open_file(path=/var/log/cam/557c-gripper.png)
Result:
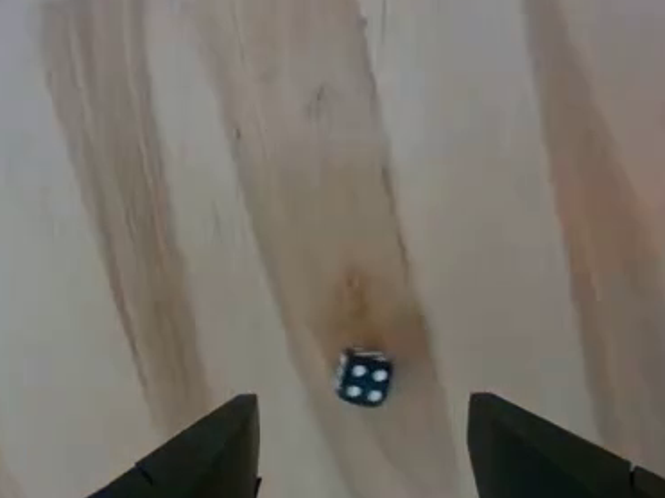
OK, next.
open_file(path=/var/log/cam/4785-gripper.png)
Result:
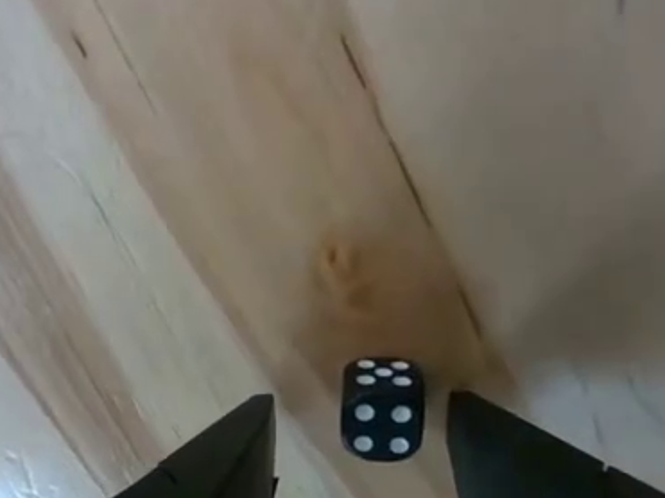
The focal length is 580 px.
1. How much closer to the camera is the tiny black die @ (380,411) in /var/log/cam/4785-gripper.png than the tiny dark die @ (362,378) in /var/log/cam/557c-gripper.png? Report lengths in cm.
6.7 centimeters
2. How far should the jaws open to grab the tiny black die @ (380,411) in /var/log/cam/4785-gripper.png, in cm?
approx. 1.3 centimeters
